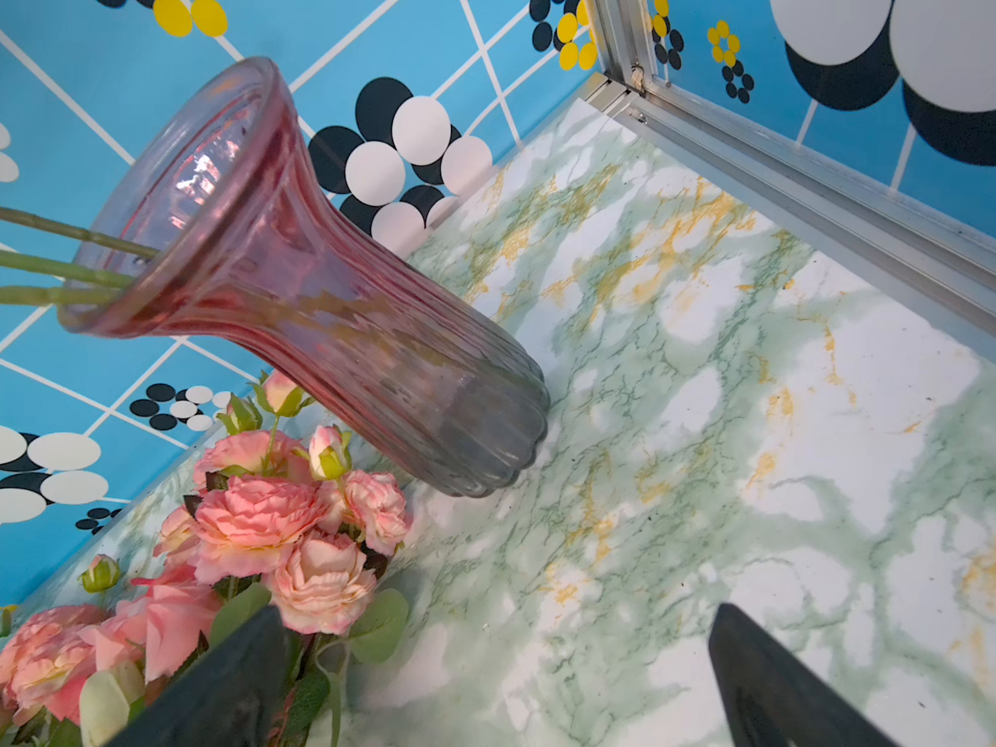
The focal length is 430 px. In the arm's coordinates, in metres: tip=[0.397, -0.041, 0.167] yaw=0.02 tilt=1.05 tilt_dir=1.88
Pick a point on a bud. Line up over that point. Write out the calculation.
Bud: pixel (329, 442)
Going straight down, the gripper lands at: (629, 641)
Error right in the image ≈ -0.153 m
Error up in the image ≈ 0.100 m
Image right, in the arm's axes = (cos(yaw), sin(yaw)) = (cos(0.02), sin(0.02)) = (1.000, 0.020)
Image up, in the arm's axes = (-sin(yaw), cos(yaw)) = (-0.020, 1.000)
Move = error right * image right + error up * image up = -0.153 * (1.000, 0.020) + 0.100 * (-0.020, 1.000) = (-0.155, 0.097) m
Target = tip + move = (0.397, -0.041) + (-0.155, 0.097) = (0.242, 0.056) m
Distance to move = sqrt((-0.155)^2 + 0.097^2) = 0.183 m
Lined up already (within 0.02 m)? 0.183 >= 0.02, so no
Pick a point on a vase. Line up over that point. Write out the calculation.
Vase: pixel (268, 274)
Going straight down, the gripper lands at: (629, 641)
Error right in the image ≈ -0.058 m
Error up in the image ≈ 0.090 m
Image right, in the arm's axes = (cos(yaw), sin(yaw)) = (cos(0.02), sin(0.02)) = (1.000, 0.020)
Image up, in the arm's axes = (-sin(yaw), cos(yaw)) = (-0.020, 1.000)
Move = error right * image right + error up * image up = -0.058 * (1.000, 0.020) + 0.090 * (-0.020, 1.000) = (-0.060, 0.089) m
Target = tip + move = (0.397, -0.041) + (-0.060, 0.089) = (0.337, 0.048) m
Distance to move = sqrt((-0.060)^2 + 0.089^2) = 0.107 m
Lined up already (within 0.02 m)? 0.107 >= 0.02, so no
